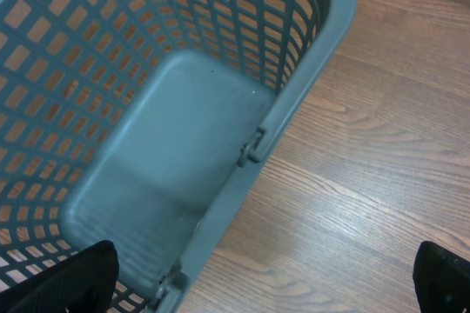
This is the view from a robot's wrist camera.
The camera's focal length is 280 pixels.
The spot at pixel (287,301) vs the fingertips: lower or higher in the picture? lower
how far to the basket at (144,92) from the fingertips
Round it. 17in
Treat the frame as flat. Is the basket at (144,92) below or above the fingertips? above
